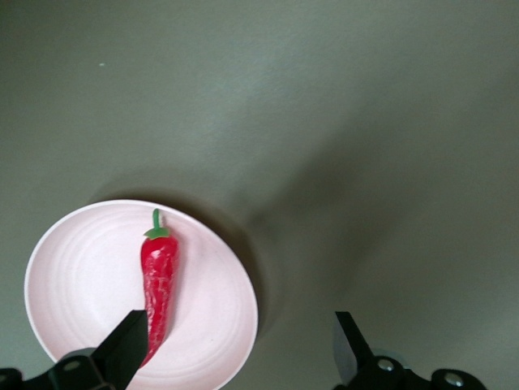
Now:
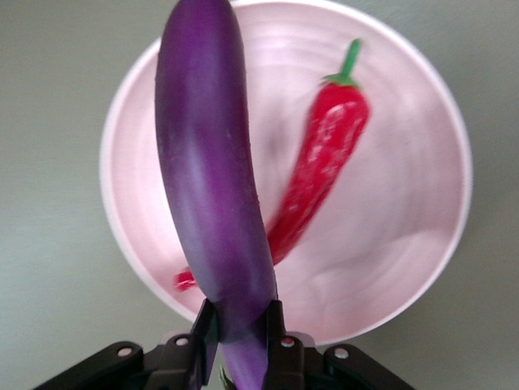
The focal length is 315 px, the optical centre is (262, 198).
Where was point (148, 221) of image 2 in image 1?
[73, 340]
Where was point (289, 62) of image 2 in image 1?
[128, 225]
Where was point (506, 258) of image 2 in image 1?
[312, 304]
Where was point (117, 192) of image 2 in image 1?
[44, 328]
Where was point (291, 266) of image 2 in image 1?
[178, 345]
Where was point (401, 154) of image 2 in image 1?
[213, 261]
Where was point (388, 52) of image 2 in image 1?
[174, 215]
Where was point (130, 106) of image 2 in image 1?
[37, 275]
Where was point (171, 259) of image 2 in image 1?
hidden
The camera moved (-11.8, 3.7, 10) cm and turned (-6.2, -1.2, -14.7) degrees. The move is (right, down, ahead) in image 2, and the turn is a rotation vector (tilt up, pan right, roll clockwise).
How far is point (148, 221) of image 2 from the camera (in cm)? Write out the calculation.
In image 1: (73, 340)
Lens distortion: small
Corrected for the turn = (73, 340) rotated by (6.2, 1.2, 14.7) degrees = (64, 251)
Disparity in x = 64 - 148 = -84 px
Pixels from centre = 64 - 262 = -198 px
Depth = (focal length * move right - pixels from centre * move ahead) / disparity = (315 * (-11.8) - (-198) * 10) / (-84) = (-3717 - (-1980)) / (-84) = -1737 / (-84) = 20.7 cm
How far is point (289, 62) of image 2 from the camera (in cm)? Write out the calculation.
In image 1: (128, 225)
Lens distortion: small
Corrected for the turn = (128, 225) rotated by (6.2, 1.2, 14.7) degrees = (137, 157)
Disparity in x = 137 - 289 = -152 px
Pixels from centre = 137 - 262 = -125 px
Depth = (focal length * move right - pixels from centre * move ahead) / disparity = (315 * (-11.8) - (-125) * 10) / (-152) = (-3717 - (-1250)) / (-152) = -2467 / (-152) = 16.2 cm
